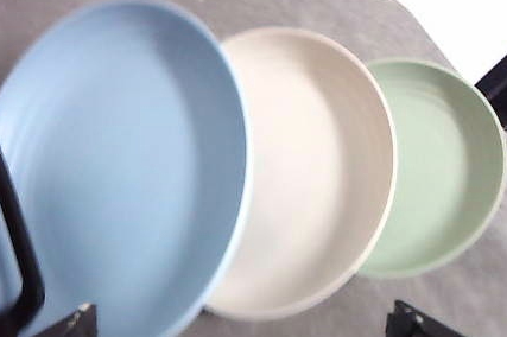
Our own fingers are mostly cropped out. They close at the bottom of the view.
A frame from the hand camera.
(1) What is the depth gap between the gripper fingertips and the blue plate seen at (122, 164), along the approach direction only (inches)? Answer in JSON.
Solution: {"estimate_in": 7.7}
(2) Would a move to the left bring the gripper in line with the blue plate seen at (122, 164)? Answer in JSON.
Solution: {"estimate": true}
